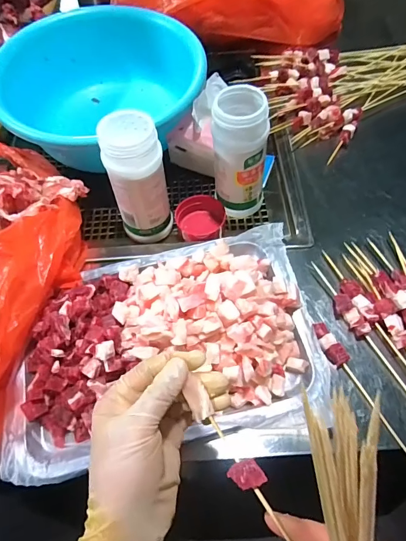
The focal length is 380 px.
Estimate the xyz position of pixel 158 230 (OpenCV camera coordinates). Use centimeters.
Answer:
(-5.8, -5.2, 48.4)

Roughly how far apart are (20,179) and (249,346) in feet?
1.081

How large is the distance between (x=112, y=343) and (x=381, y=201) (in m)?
0.382

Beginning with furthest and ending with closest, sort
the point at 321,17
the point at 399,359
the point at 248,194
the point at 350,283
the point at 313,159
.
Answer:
the point at 321,17
the point at 313,159
the point at 248,194
the point at 350,283
the point at 399,359

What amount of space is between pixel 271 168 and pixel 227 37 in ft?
0.801

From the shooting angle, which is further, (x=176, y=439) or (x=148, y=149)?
(x=148, y=149)

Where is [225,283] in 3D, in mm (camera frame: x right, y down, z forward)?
(23, 13, 377)

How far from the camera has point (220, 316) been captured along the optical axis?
0.364m

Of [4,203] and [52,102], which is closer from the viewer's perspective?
[4,203]

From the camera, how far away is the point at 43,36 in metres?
0.562

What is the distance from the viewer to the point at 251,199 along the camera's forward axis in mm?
478

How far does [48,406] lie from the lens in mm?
370

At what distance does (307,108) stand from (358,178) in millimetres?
134

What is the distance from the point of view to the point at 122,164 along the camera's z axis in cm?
38.5

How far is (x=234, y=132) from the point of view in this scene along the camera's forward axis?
400 millimetres

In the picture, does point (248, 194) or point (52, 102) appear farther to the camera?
point (52, 102)

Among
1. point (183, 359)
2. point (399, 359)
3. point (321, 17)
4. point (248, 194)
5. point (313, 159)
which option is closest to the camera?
point (183, 359)

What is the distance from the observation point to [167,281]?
0.395 m

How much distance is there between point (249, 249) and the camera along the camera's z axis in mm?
453

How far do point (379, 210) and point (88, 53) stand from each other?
509 millimetres

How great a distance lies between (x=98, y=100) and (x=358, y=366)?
578mm

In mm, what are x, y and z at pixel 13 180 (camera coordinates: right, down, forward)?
(-223, -106, 442)

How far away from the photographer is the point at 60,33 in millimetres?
570
